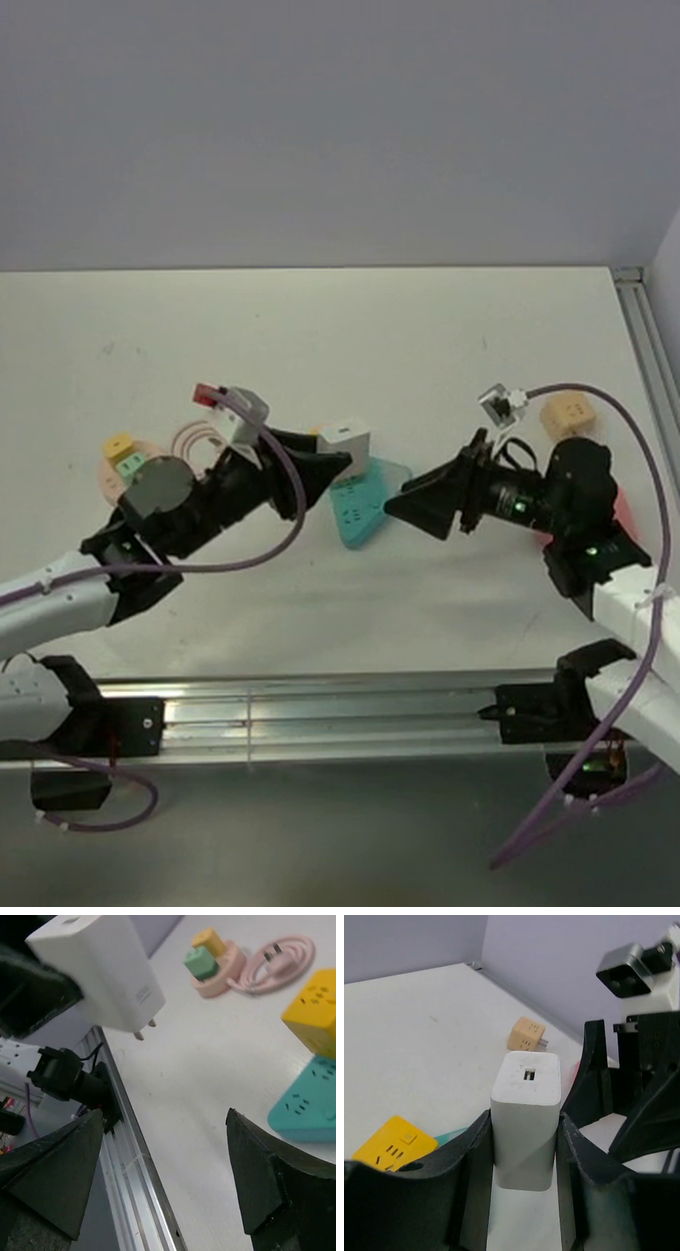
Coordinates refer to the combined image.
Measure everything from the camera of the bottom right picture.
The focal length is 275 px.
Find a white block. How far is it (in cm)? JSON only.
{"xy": [526, 1090], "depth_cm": 12.2}
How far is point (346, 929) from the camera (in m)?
0.49
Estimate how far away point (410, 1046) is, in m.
0.49
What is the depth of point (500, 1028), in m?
0.62
